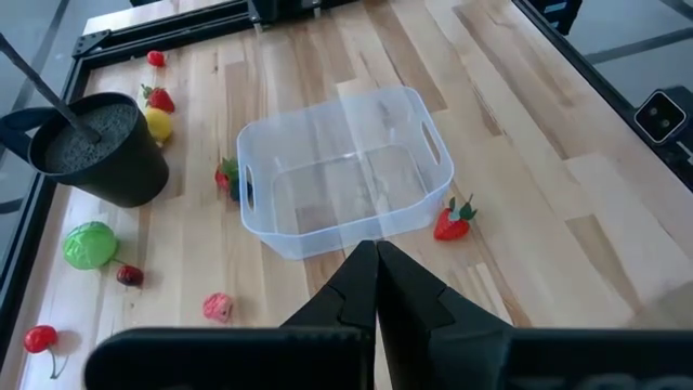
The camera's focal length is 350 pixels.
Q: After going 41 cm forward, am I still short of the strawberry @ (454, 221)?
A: No
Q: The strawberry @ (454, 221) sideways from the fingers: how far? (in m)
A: right: 0.09
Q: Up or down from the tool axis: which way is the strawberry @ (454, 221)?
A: down
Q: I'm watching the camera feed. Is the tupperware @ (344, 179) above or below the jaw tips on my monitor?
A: Above
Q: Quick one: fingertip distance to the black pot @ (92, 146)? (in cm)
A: 40
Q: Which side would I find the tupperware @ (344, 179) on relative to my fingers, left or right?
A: left
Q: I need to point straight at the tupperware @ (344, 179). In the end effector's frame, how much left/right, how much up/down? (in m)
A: left: 0.02; down: 0.06
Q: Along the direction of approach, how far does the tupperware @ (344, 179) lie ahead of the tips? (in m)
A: 0.30
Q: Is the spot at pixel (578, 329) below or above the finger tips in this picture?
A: Below
